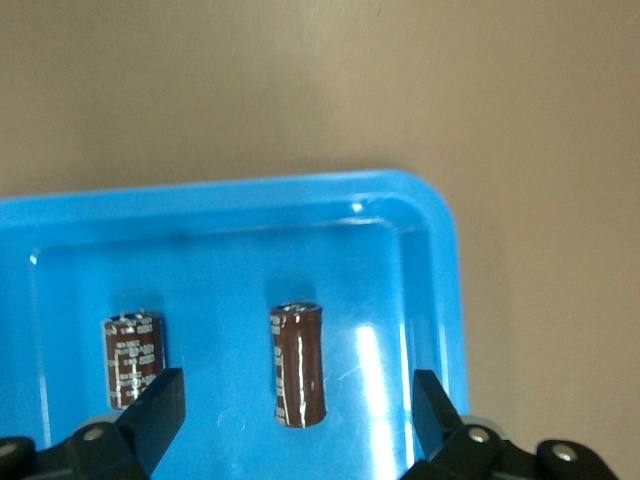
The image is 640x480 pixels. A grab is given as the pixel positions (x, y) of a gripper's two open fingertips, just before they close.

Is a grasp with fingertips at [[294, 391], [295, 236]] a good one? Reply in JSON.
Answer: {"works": false, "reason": "finger_hits_object"}

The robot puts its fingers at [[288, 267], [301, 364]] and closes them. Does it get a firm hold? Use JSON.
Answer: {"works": false, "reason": "finger_hits_object"}

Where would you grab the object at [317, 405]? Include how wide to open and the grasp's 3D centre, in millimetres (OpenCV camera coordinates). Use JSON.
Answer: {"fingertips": [[257, 357], [340, 354]], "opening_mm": 47, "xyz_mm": [-14, 64, 221]}

